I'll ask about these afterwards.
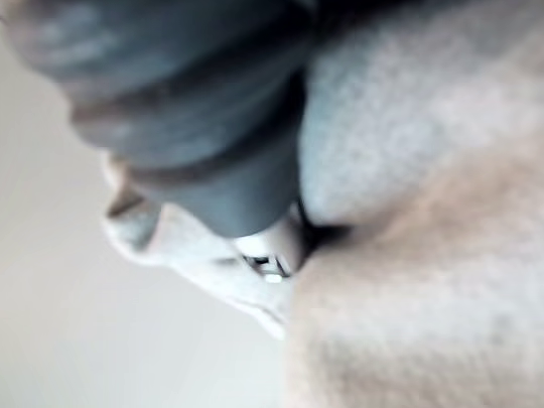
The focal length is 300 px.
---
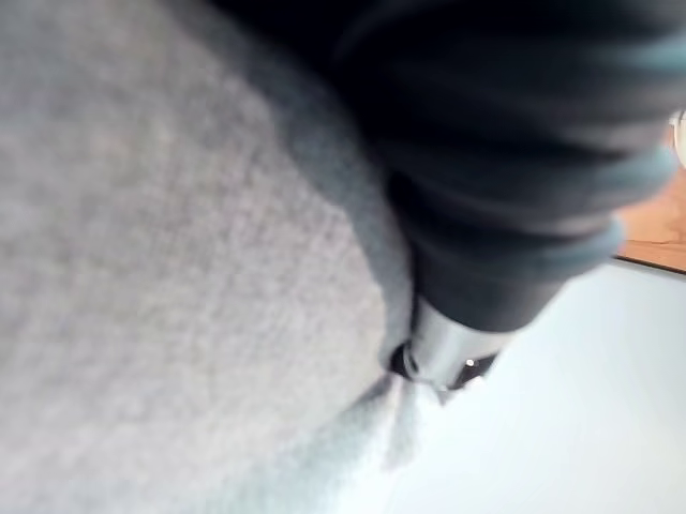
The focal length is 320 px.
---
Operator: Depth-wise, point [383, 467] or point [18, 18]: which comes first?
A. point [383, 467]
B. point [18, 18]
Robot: B
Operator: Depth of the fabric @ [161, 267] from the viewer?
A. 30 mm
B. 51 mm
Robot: B
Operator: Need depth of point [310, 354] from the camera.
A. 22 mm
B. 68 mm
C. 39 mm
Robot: B
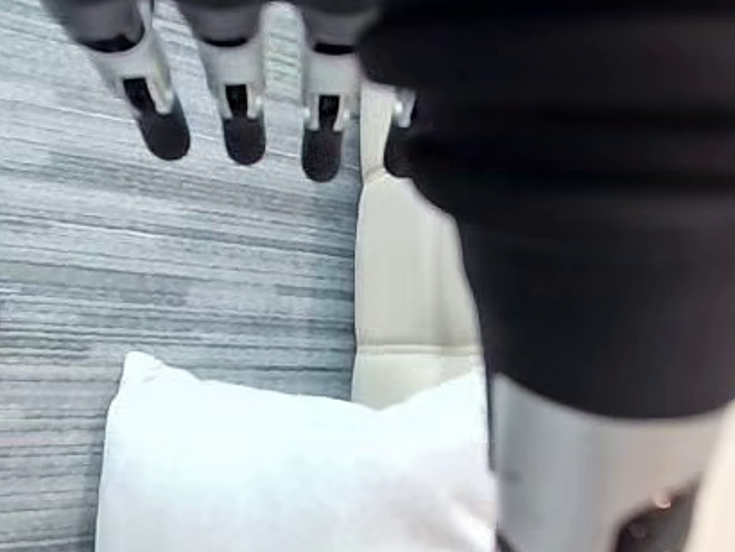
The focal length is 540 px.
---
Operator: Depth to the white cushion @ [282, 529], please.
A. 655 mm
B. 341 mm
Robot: B
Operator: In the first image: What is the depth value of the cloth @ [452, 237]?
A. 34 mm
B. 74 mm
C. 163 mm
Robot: B
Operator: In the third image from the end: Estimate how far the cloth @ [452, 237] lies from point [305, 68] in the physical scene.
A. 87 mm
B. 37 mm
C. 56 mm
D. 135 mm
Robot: C
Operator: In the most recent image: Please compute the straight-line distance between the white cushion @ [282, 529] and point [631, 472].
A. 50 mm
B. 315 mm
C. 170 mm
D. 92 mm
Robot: B
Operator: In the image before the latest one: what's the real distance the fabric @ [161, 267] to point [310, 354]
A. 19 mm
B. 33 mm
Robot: B
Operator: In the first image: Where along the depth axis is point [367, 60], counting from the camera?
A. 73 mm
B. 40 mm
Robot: A
